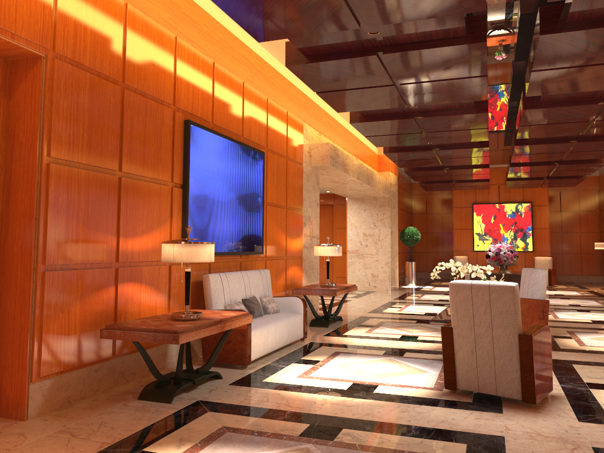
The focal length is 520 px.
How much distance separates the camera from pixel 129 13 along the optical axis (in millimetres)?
4774

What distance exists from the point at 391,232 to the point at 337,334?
8353 millimetres

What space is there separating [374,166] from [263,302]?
9.17 metres

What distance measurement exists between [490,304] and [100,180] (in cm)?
334

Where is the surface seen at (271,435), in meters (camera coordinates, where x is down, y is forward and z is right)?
(1.50, 3.41, -0.20)

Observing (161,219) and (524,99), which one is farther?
(524,99)

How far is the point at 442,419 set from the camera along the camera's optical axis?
3.76 metres

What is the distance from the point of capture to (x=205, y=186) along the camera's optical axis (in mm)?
5885

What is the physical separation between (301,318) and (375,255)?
29.1ft

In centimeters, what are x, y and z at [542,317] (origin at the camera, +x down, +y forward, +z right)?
(143, 672, 310)

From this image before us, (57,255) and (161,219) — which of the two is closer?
(57,255)

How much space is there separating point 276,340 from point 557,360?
3113mm

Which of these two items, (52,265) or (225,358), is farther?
(225,358)

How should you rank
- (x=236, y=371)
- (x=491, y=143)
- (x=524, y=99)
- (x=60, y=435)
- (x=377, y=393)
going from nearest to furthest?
(x=60, y=435) → (x=377, y=393) → (x=236, y=371) → (x=524, y=99) → (x=491, y=143)

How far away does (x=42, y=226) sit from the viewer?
12.5 ft

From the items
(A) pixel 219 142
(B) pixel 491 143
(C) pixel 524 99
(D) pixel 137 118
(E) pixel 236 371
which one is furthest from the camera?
(B) pixel 491 143

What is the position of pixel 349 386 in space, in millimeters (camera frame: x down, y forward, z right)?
(1608, 4657, 423)

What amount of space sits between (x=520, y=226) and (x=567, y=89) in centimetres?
1259

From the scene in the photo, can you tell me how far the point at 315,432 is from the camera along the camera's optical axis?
348 cm

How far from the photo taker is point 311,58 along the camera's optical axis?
5.84 m

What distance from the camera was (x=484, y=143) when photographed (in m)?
10.7

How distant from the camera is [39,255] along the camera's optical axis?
379 centimetres

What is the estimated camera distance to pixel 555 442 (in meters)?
3.33
